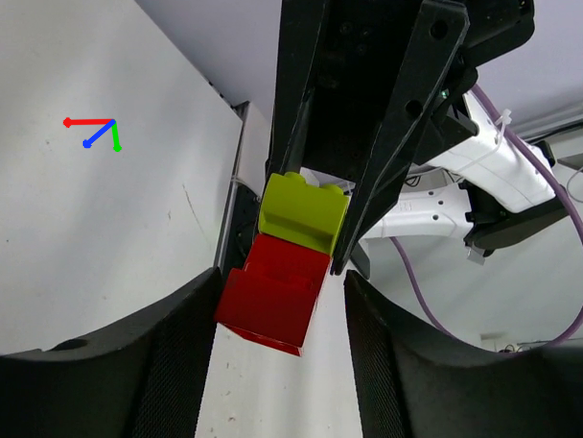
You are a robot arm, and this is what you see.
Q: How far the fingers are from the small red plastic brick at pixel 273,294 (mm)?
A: 18 millimeters
